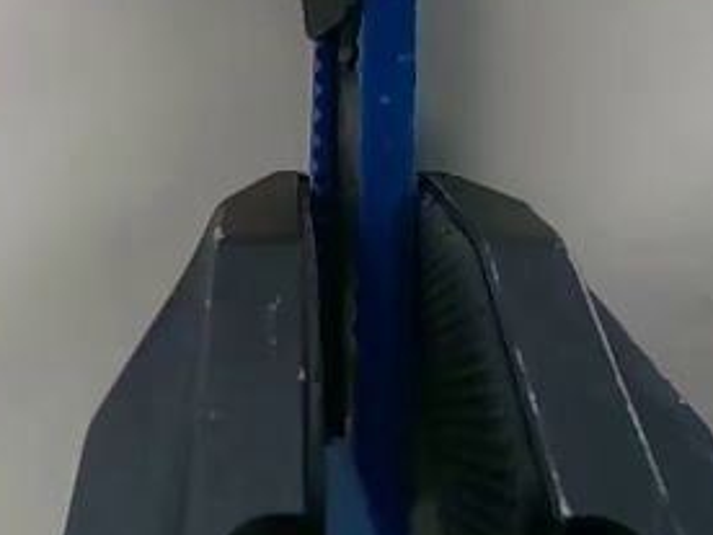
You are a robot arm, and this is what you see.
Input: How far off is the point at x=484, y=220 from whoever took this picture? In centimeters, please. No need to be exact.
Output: 8cm.
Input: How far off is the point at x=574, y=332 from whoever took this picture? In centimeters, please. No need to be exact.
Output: 7cm.
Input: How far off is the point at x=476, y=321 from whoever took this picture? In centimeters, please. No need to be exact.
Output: 7cm.
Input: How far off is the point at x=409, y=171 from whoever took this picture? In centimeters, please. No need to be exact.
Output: 9cm.
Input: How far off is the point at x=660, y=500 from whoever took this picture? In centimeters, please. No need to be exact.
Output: 6cm.
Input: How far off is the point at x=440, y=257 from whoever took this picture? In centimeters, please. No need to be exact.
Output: 8cm.
